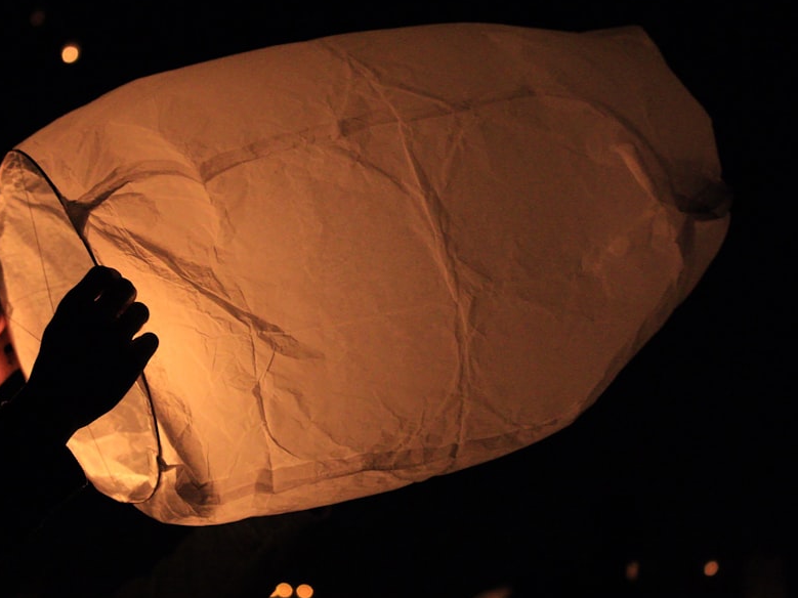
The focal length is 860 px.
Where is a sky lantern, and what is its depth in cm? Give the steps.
Pixel: (366, 254)
Opposite edges: (12, 331), (719, 172)
Apparent size = √((719 - 12)² + (331 - 172)²) = 725 px
Physical size ≈ 75.0 cm
Depth = focal length · physical size / apparent size = 860 · 75.0 / 725 = 89.0 cm
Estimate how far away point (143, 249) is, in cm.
86.7
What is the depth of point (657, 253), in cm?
92.5
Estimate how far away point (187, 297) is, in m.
0.857
